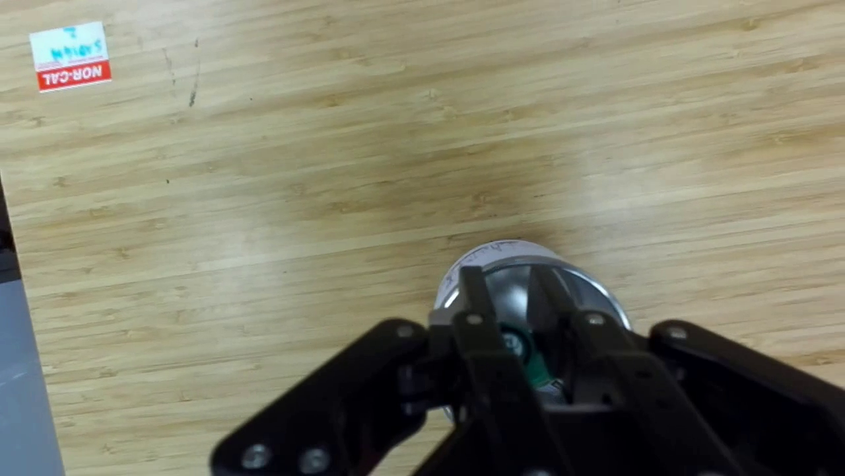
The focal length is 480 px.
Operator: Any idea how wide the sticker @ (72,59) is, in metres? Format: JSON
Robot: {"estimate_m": 0.048}
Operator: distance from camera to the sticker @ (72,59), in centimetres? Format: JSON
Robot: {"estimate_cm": 29.9}
